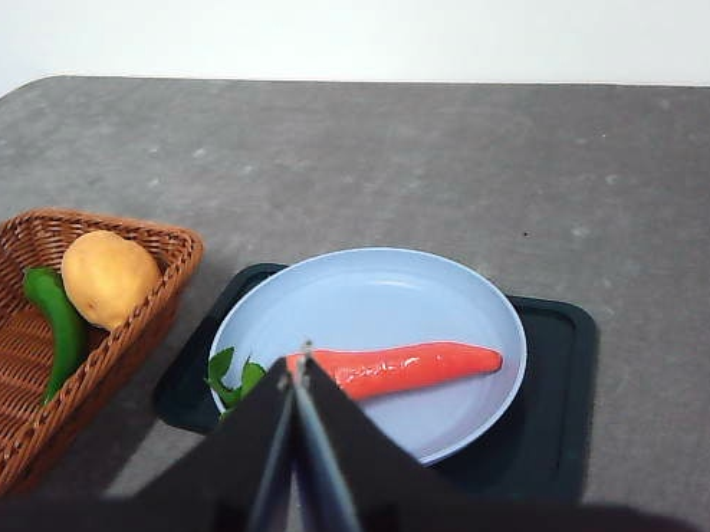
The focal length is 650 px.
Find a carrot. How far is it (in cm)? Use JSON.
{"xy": [398, 367], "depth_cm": 38.8}
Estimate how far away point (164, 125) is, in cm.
79.6
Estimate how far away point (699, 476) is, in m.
0.339
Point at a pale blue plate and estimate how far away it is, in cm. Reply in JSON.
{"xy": [398, 282], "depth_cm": 47.3}
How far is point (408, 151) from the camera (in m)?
0.654
